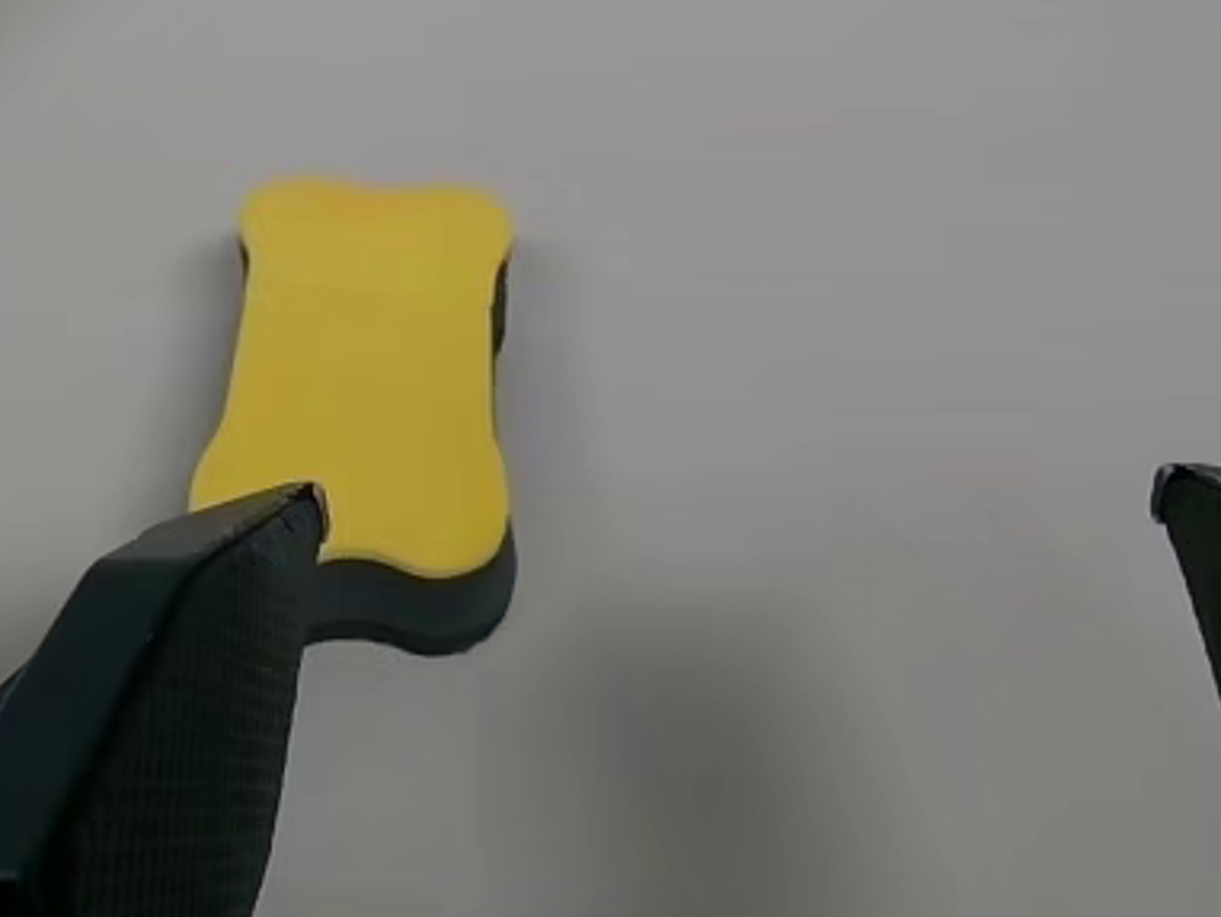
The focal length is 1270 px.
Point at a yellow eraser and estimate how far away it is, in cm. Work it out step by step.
Position in the image: (369, 324)
Edges: (230, 372), (492, 386)
Size in the image = sqrt((492 - 230)^2 + (386 - 372)^2) = 262 px
Real size: about 3.1 cm
Distance = focal length * real size / size in the image = 1270 * 3.1 / 262 = 15.0 cm
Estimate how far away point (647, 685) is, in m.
0.143
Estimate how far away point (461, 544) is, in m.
0.135
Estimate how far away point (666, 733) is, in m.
0.140
